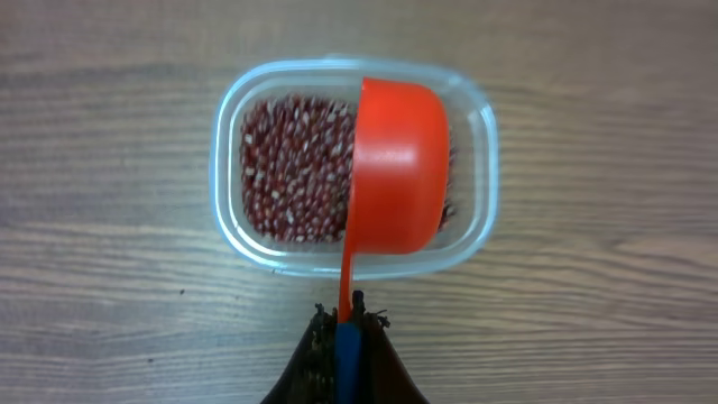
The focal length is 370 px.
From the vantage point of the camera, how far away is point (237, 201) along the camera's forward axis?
194 mm

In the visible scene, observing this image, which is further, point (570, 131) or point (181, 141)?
point (570, 131)

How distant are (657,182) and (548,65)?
0.438 feet

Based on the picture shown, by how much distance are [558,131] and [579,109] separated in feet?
0.09

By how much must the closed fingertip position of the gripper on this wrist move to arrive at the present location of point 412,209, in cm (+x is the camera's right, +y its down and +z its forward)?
(1.6, -3.2, 0.9)

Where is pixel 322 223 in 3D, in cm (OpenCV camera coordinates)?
(-2.1, 1.5, 22.7)

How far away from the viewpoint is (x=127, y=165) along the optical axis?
25.5 centimetres

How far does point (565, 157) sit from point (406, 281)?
16.2cm

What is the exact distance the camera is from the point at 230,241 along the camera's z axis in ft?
0.62

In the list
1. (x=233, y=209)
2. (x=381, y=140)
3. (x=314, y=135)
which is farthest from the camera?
(x=314, y=135)

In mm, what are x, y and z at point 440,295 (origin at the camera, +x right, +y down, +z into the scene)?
(64, 72, 275)

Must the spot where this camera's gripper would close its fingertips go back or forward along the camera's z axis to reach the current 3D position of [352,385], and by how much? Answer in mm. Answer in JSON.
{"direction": "back", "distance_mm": 27}

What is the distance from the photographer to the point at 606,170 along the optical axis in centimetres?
29.4

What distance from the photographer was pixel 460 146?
23.0 cm

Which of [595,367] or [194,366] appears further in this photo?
[595,367]

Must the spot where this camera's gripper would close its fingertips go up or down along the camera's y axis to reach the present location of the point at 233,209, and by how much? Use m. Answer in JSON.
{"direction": "up", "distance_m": 0.030}

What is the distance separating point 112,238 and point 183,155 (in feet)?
0.25

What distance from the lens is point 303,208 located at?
223mm

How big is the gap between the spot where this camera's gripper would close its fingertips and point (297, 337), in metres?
0.18

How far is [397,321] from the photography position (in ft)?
0.89

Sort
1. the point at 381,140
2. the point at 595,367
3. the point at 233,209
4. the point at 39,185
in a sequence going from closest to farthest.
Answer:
1. the point at 381,140
2. the point at 233,209
3. the point at 39,185
4. the point at 595,367

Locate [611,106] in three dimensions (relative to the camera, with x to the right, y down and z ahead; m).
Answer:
(0.211, -0.078, 0.297)

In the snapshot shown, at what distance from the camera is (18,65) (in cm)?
25.0

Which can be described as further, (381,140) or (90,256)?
(90,256)

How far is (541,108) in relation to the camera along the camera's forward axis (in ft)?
0.95

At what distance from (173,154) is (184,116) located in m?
0.03

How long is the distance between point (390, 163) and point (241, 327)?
0.688 feet
